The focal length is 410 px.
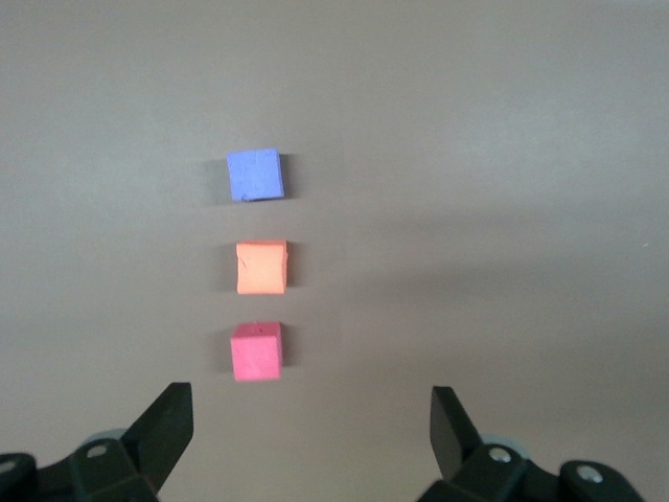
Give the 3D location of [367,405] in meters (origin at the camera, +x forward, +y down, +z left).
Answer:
(0.618, 0.229, -0.045)

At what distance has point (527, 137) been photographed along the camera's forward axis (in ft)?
1.885

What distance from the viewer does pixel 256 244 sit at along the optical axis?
1.755ft

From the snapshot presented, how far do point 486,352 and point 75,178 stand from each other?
63.7cm

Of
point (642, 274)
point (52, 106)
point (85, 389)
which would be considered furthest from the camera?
point (642, 274)

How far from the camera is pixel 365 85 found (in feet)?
1.797

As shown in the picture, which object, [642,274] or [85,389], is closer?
[85,389]

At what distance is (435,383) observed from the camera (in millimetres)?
620

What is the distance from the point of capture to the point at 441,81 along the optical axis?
55.4cm

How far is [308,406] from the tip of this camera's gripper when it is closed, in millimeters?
478

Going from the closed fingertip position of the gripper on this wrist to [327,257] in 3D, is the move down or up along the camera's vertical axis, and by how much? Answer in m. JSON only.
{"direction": "up", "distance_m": 0.059}

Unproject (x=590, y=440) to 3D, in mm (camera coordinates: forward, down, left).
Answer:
(655, 302, -411)

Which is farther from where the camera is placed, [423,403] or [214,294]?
[423,403]

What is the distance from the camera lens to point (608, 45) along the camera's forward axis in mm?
564

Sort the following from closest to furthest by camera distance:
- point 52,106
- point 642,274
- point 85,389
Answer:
point 52,106 < point 85,389 < point 642,274

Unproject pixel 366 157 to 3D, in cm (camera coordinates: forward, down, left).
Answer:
(56.2, -13.6, -4.0)

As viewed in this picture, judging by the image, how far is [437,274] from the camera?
0.595m

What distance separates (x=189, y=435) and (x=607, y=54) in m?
0.696

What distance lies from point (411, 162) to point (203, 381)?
43.6 cm

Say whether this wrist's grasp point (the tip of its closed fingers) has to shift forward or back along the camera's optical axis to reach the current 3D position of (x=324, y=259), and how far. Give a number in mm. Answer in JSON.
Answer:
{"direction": "forward", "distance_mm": 416}

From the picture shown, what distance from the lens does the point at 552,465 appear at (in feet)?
2.152

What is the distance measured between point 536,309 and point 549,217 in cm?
14.0

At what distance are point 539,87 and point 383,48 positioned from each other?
0.228 meters

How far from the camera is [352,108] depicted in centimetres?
55.1

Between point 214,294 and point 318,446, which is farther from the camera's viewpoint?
point 318,446

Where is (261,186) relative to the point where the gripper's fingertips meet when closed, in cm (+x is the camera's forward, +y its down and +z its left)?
(33.7, -14.7, 8.4)

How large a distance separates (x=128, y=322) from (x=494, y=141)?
580mm
